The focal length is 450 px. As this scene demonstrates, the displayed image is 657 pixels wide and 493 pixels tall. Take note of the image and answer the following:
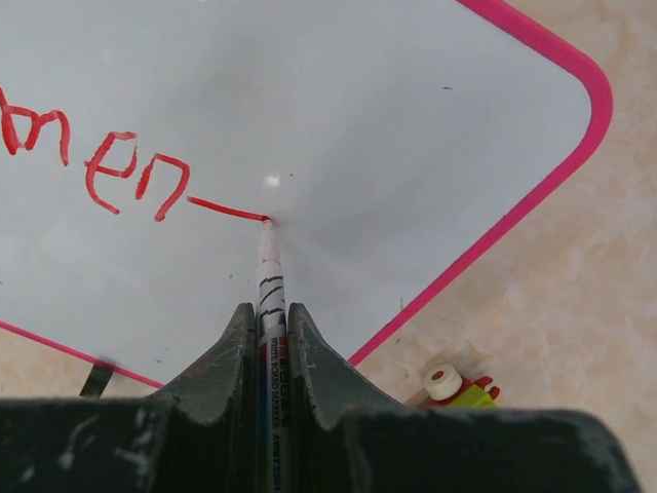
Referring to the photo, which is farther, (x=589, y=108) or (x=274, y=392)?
(x=589, y=108)

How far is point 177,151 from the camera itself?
16.6 centimetres

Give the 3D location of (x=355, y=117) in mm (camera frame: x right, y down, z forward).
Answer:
(9, -43, 151)

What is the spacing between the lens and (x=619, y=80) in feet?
1.222

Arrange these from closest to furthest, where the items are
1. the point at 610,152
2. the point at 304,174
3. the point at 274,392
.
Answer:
the point at 274,392, the point at 304,174, the point at 610,152

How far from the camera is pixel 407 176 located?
16.4 cm

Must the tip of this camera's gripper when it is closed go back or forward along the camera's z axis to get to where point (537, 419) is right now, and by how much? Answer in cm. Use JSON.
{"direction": "back", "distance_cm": 11.3}

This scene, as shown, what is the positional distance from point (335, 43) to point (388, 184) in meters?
0.053

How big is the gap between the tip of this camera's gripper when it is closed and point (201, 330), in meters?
0.107

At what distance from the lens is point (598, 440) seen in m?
0.035

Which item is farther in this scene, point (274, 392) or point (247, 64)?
point (247, 64)

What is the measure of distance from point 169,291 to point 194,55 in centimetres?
12.1

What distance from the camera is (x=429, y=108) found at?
0.147 m

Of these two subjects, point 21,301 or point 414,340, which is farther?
point 414,340

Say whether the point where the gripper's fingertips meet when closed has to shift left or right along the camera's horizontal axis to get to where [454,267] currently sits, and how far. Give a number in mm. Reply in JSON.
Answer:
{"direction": "right", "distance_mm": 69}

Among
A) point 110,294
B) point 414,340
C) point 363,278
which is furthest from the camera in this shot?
point 414,340

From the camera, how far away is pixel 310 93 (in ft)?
0.482

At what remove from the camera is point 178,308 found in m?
0.227

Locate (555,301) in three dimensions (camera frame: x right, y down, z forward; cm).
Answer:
(18.2, 4.4, 37.3)

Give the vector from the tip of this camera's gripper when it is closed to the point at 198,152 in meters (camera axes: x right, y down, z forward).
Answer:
(-0.032, -0.057, 0.017)

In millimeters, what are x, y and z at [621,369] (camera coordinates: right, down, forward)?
(243, 103, 389)

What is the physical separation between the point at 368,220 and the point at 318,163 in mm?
31

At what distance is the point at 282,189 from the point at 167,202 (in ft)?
0.168

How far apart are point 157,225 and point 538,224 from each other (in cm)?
29.8

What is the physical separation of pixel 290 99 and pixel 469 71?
5.7 cm

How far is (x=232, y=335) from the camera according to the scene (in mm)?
107

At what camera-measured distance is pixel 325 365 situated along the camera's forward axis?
0.091 metres
